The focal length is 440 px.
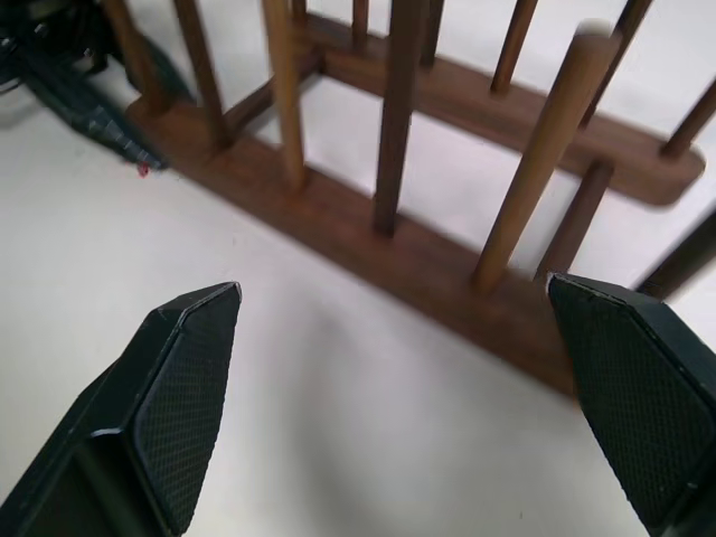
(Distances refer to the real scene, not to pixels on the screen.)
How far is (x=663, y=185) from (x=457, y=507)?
158 millimetres

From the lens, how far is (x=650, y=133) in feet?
0.641

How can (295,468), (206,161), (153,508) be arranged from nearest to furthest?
(153,508) < (295,468) < (206,161)

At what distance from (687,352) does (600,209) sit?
5.81 inches

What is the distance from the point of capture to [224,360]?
0.090 m

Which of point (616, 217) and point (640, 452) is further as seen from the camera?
point (616, 217)

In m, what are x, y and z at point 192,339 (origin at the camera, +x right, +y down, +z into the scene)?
(-0.027, 0.012, 0.074)

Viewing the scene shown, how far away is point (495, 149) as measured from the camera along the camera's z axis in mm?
212

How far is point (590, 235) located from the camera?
7.24 inches

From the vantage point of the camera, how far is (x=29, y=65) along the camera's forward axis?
18.8cm

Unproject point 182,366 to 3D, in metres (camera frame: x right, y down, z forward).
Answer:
(-0.027, 0.015, 0.069)

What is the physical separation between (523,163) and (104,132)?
172 mm

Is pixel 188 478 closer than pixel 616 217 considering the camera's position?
Yes

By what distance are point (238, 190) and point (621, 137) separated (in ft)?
0.551

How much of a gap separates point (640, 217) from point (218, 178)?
0.180m

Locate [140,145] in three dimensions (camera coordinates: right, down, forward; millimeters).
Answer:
(-92, -53, 191)

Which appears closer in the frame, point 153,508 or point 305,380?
point 153,508

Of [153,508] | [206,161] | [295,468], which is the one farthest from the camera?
[206,161]

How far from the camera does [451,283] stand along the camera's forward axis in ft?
0.481

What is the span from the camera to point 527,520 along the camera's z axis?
0.377 feet

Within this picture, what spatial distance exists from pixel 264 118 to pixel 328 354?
0.131 metres

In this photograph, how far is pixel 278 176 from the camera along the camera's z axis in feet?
0.577

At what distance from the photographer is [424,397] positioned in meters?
0.142
